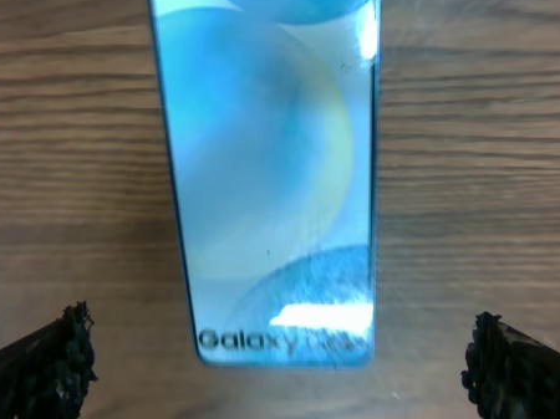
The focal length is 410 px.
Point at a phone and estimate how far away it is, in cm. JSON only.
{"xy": [266, 34], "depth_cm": 13.2}
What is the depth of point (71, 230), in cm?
17.0
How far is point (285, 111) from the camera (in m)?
0.138
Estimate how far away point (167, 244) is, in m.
0.169
